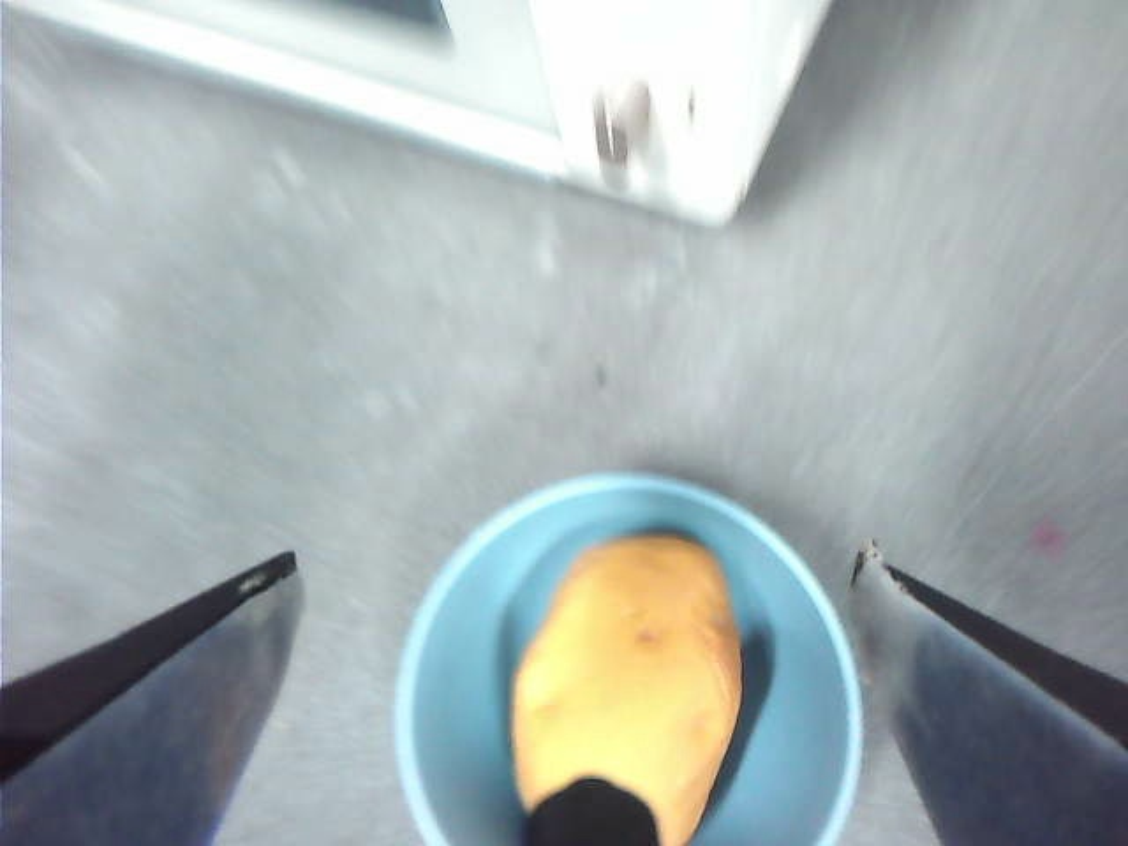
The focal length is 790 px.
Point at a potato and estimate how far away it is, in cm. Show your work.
Pixel: (628, 674)
Opposite edges: (604, 779), (668, 537)
Size in pixels = sqrt((668 - 604)**2 + (779 - 537)**2) = 250 px
True size ~ 6.9 cm
Depth = focal length * true size / size in pixels = 790 * 6.9 / 250 = 21.8 cm
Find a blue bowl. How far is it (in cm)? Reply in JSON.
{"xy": [788, 774], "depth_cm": 22.5}
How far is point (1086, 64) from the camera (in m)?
0.315
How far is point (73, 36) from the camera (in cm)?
38.8
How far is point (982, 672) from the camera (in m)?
0.098
